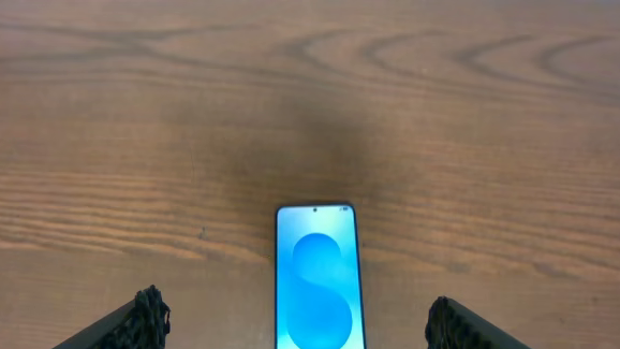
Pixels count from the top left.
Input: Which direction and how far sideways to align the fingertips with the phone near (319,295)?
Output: About 20 mm to the right.
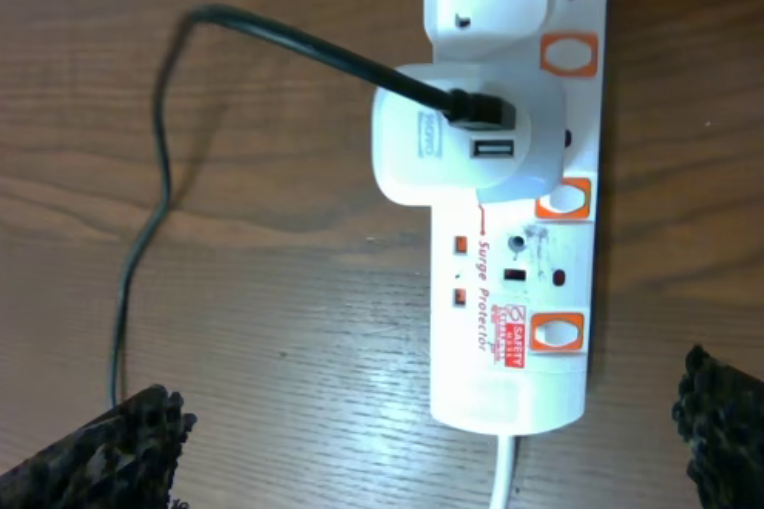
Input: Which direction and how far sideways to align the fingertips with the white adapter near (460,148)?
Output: About 17 mm to the right.
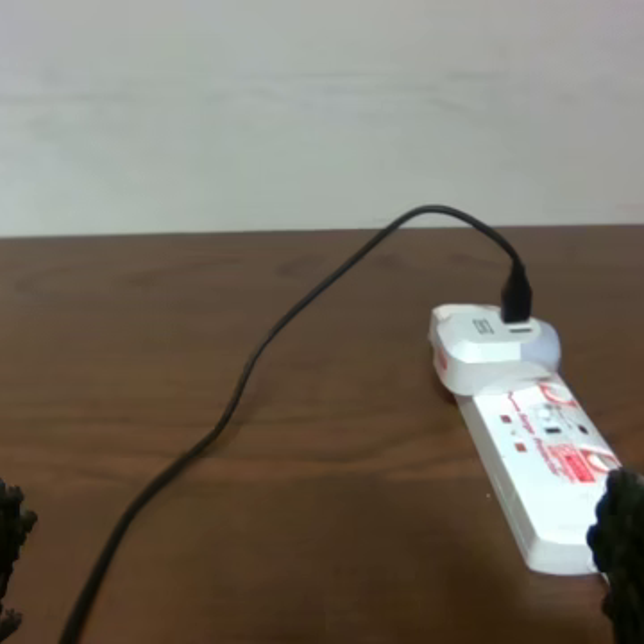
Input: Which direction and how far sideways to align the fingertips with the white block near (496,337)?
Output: About 116 mm to the right.
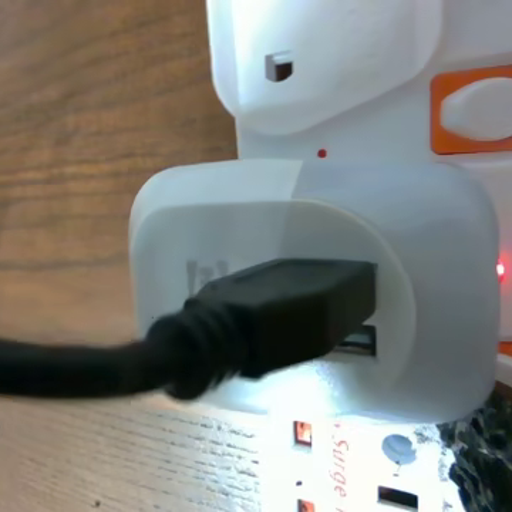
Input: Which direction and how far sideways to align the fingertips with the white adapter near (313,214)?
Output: About 18 mm to the right.
